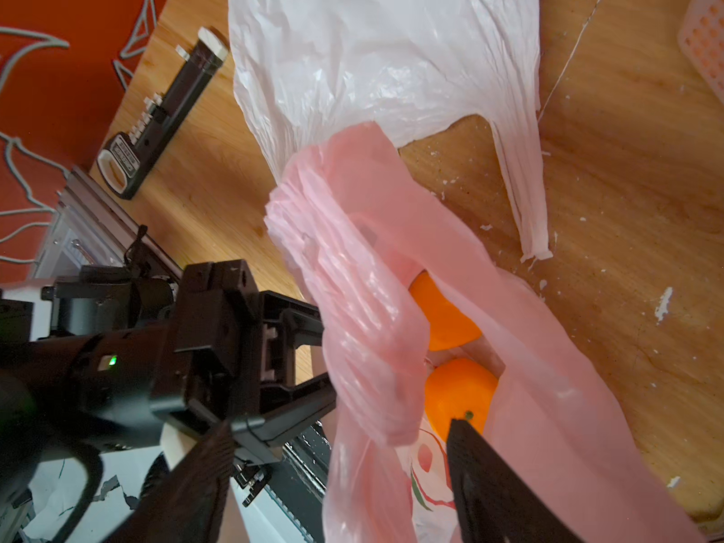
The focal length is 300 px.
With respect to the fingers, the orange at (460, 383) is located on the right.
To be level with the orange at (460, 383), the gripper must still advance 0.144m.
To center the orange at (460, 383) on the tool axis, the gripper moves 0.108m right and 0.128m down.
